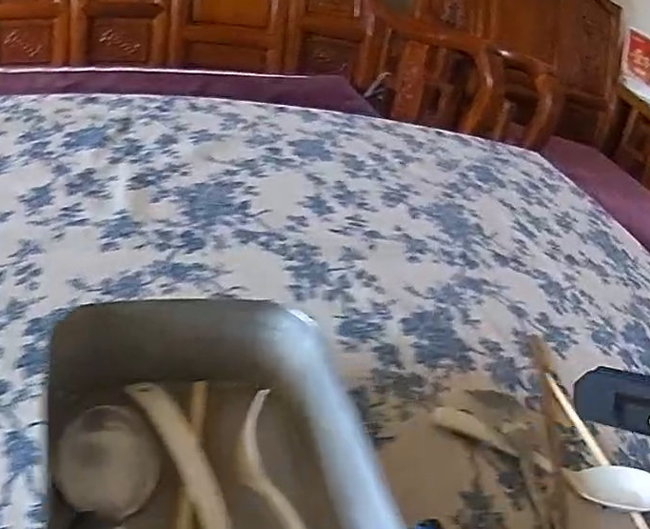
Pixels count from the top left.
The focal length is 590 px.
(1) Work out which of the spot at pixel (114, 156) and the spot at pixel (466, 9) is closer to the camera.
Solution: The spot at pixel (114, 156)
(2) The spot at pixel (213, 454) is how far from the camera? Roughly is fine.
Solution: Approx. 0.26 meters
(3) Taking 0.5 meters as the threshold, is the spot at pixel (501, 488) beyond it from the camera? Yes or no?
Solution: No
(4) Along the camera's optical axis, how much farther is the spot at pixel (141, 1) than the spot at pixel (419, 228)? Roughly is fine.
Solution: Approx. 0.67 meters
